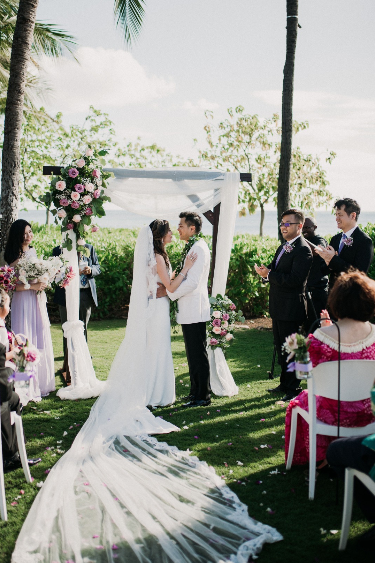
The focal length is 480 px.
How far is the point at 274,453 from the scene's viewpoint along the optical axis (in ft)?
14.4

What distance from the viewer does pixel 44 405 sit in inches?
228

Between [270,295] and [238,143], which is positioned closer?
[270,295]

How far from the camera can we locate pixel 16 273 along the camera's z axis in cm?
578

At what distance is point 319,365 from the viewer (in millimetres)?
3394

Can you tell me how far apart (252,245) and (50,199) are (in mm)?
6478

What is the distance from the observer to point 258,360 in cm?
789

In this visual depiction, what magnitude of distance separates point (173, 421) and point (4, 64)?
49.7ft

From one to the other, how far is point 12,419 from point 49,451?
2.38 ft

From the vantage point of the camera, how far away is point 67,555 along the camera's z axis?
2851 mm

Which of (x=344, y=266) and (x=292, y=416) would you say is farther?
(x=344, y=266)

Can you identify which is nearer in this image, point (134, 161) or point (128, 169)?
point (128, 169)

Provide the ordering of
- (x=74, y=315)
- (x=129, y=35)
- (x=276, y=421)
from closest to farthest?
(x=276, y=421), (x=74, y=315), (x=129, y=35)

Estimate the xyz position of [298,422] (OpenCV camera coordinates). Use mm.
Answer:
(931, 1175, 4039)

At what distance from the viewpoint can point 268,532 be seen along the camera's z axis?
3.07m

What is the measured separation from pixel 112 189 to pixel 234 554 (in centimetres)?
443

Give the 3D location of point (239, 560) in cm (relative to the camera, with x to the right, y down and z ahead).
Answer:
(30, 160, 279)

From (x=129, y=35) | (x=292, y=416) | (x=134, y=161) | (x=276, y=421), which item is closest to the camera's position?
(x=292, y=416)

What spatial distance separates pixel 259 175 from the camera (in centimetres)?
2181

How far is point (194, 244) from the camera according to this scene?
575 centimetres

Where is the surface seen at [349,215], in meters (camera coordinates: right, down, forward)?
(1.93, -0.78, 5.72)

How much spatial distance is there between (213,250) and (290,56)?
4425 millimetres

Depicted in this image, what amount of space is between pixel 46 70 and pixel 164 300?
14211mm
